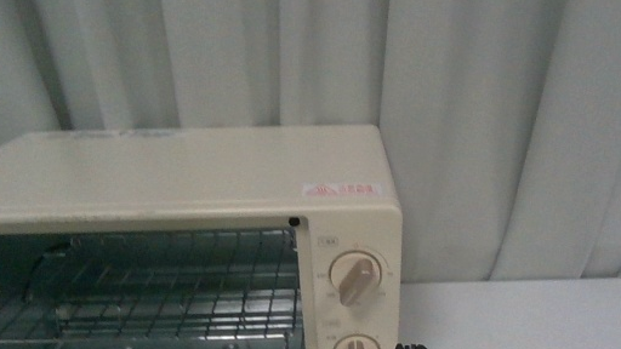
Edge to edge, the beige knob at x=355, y=270 spans 3 centimetres.
The distance between the camera and the beige knob at x=355, y=270 comes out to 34 centimetres.
